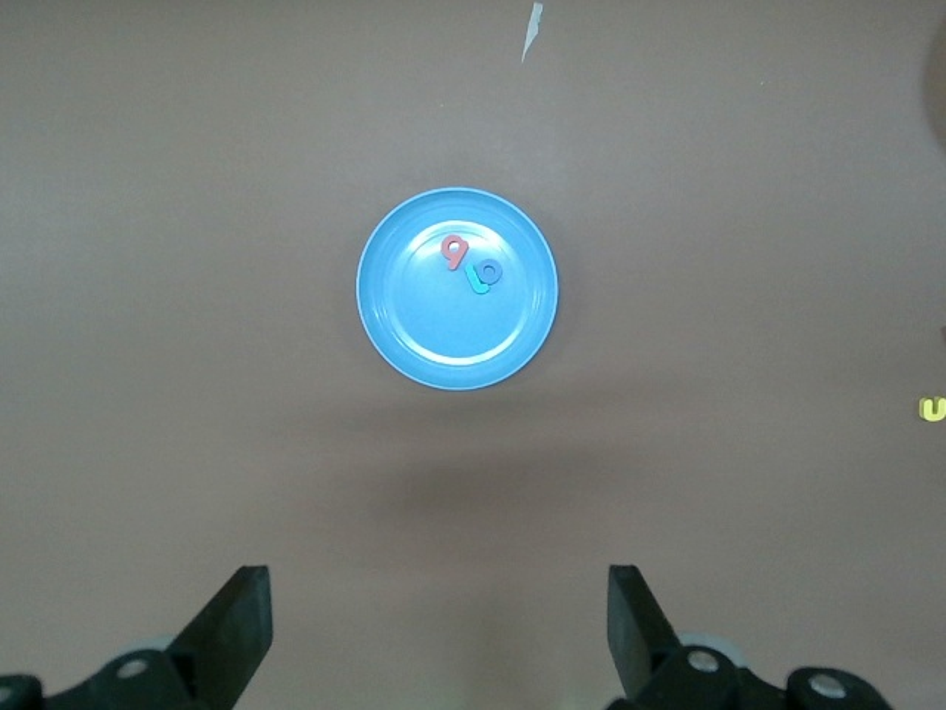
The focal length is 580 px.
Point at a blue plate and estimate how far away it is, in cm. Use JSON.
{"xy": [458, 280], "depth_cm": 57.4}
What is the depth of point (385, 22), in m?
0.542
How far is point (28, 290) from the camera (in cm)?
58.9
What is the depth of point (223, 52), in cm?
54.8
